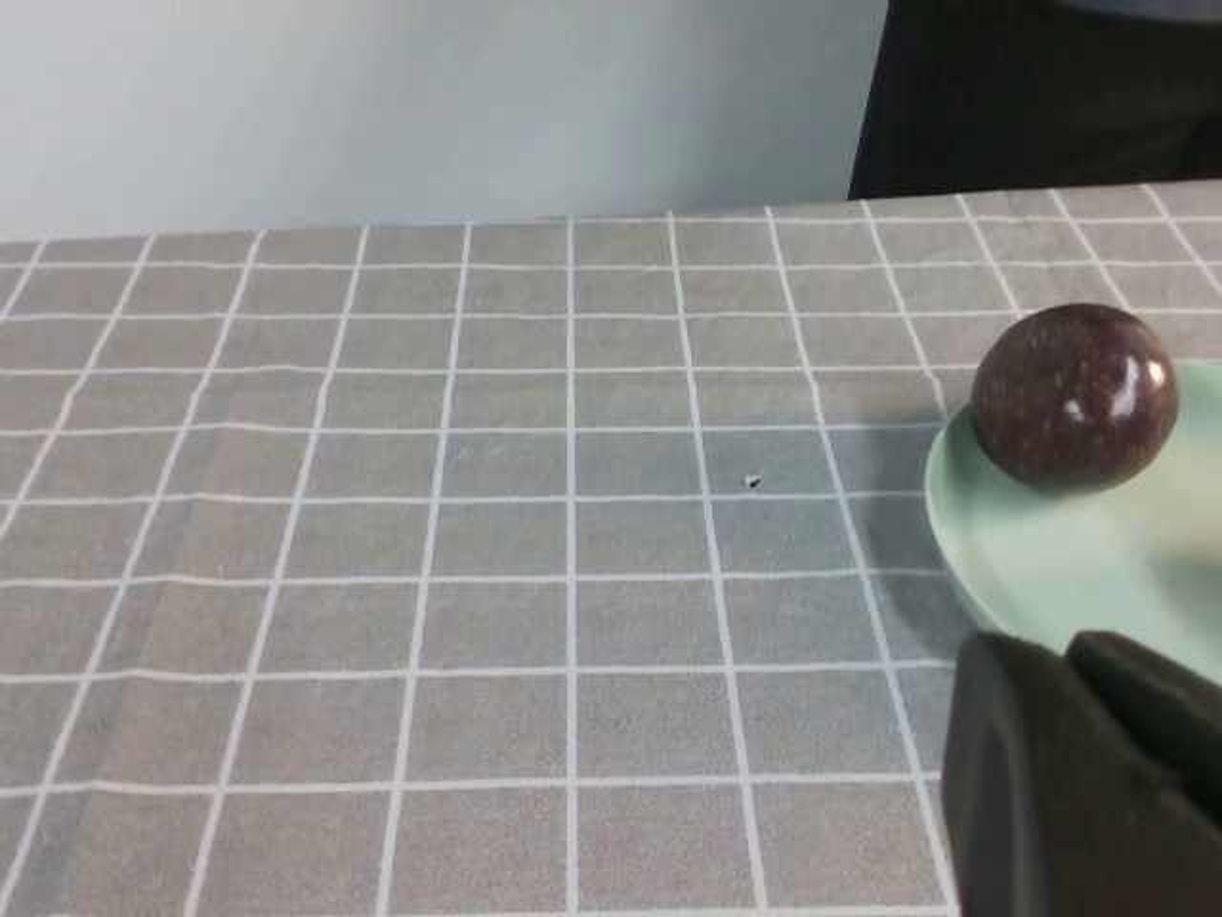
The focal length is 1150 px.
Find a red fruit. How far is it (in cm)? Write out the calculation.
Pixel: (1072, 398)
Edge pixels: (1074, 304), (1074, 491)
Apparent size = 491 - 304 = 187 px
Actual size: about 6.4 cm
Depth = focal length * actual size / apparent size = 1150 * 6.4 / 187 = 39.4 cm
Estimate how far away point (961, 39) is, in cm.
63.3
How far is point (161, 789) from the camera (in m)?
0.331
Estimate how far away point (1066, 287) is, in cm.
53.1
